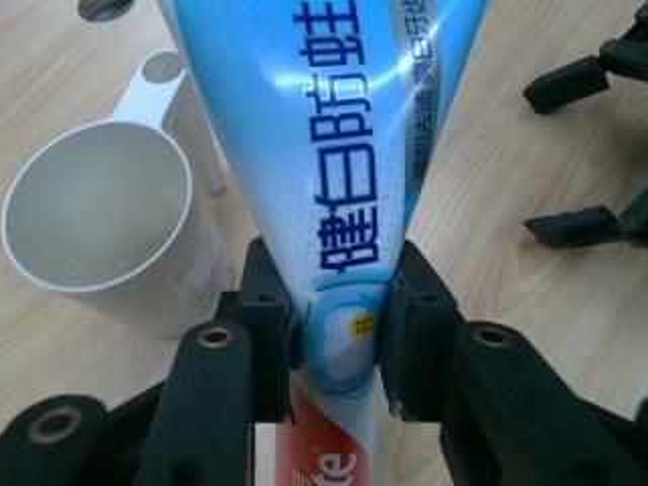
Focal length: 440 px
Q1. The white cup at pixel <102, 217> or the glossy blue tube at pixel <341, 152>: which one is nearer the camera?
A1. glossy blue tube

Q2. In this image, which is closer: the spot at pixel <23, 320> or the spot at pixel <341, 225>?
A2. spot at pixel <341, 225>

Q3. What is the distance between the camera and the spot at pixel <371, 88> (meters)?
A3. 0.074

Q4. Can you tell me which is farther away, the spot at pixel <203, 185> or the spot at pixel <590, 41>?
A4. spot at pixel <590, 41>

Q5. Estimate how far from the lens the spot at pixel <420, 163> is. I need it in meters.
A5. 0.081

